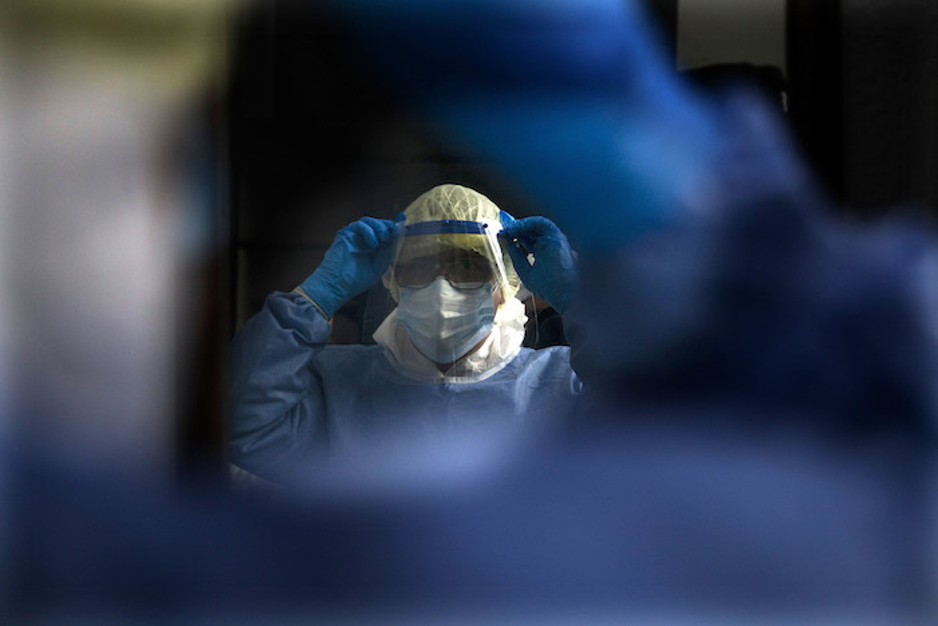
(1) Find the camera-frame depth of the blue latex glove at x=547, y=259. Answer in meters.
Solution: 1.43m
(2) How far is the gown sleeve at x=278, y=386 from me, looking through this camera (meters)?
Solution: 1.64m
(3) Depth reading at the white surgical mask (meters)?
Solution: 1.57m
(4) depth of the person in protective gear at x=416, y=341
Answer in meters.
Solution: 1.61m
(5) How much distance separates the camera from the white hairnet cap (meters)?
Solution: 1.43m
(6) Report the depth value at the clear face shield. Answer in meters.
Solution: 1.56m
